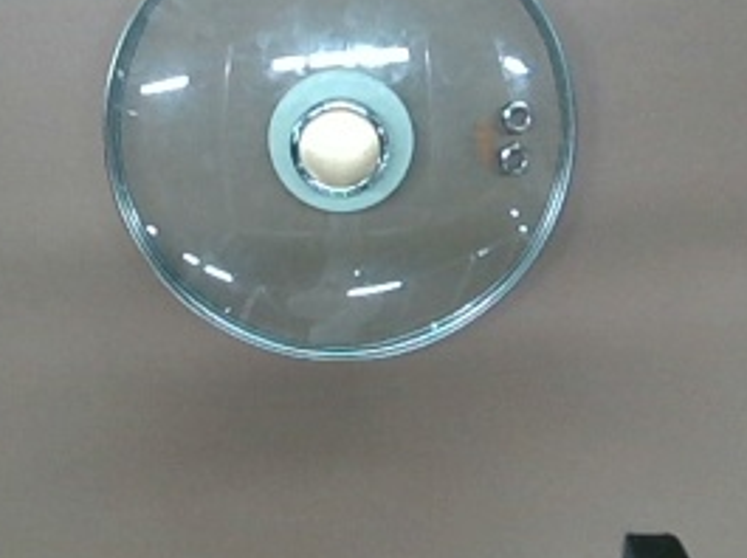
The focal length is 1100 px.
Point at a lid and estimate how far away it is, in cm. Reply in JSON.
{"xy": [339, 125], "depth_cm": 52.0}
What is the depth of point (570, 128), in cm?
56.1
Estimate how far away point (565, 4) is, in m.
0.56
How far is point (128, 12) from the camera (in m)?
0.55
